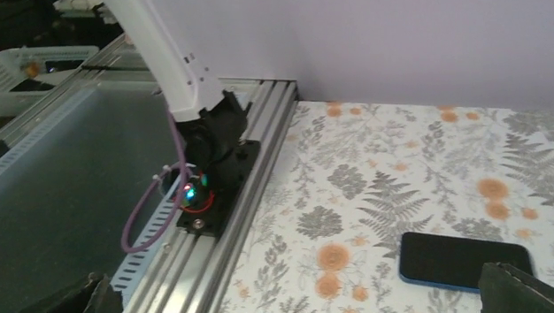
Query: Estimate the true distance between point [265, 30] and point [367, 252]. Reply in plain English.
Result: Roughly 47.8 centimetres in a straight line.
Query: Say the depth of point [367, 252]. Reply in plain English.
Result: The camera is 47.7 centimetres from point [367, 252].
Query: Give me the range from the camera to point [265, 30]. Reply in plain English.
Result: 74.8 centimetres, roughly.
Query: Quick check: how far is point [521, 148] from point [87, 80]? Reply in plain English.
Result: approx 94.1 centimetres
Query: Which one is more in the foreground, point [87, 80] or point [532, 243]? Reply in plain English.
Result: Point [532, 243] is in front.
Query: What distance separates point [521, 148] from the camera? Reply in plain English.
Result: Maybe 57.5 centimetres.
